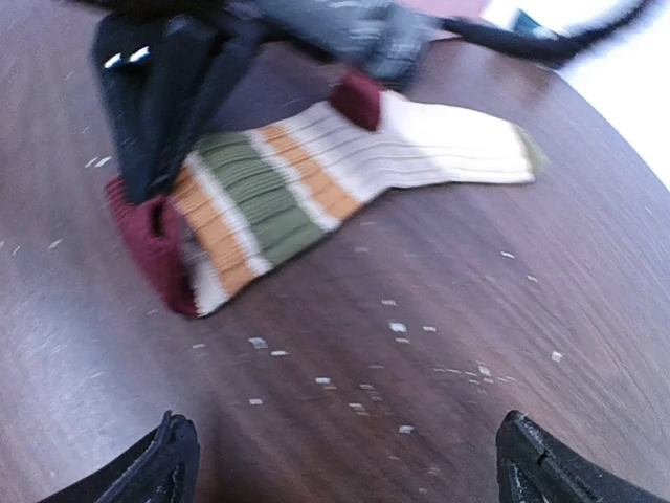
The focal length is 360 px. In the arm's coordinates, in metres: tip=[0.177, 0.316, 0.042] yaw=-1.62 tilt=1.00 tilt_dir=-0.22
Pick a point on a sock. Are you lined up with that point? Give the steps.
Sock: at (262, 193)
Spot straight below the gripper: (322, 442)
Error right in the picture ≈ -0.032 m
Error up in the picture ≈ 0.107 m
Picture right, in the arm's axes = (cos(yaw), sin(yaw)) = (cos(-1.62), sin(-1.62)) = (-0.049, -0.999)
Picture up, in the arm's axes = (-sin(yaw), cos(yaw)) = (0.999, -0.049)
Move = error right × picture right + error up × picture up = -0.032 × (-0.049, -0.999) + 0.107 × (0.999, -0.049) = (0.108, 0.027) m
New position = tip + move = (0.177, 0.316) + (0.108, 0.027) = (0.285, 0.343) m
Length of the move = √(0.108² + 0.027²) = 0.111 m
Lined up (within 0.02 m)? 0.111 ≥ 0.02, so no
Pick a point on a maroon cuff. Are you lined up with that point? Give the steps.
Maroon cuff: at (148, 225)
Spot straight below the gripper: (322, 442)
Error right in the picture ≈ -0.076 m
Error up in the picture ≈ 0.073 m
Picture right, in the arm's axes = (cos(yaw), sin(yaw)) = (cos(-1.62), sin(-1.62)) = (-0.049, -0.999)
Picture up, in the arm's axes = (-sin(yaw), cos(yaw)) = (0.999, -0.049)
Move = error right × picture right + error up × picture up = -0.076 × (-0.049, -0.999) + 0.073 × (0.999, -0.049) = (0.077, 0.072) m
New position = tip + move = (0.177, 0.316) + (0.077, 0.072) = (0.254, 0.388) m
Length of the move = √(0.077² + 0.072²) = 0.105 m
Lined up (within 0.02 m)? 0.105 ≥ 0.02, so no
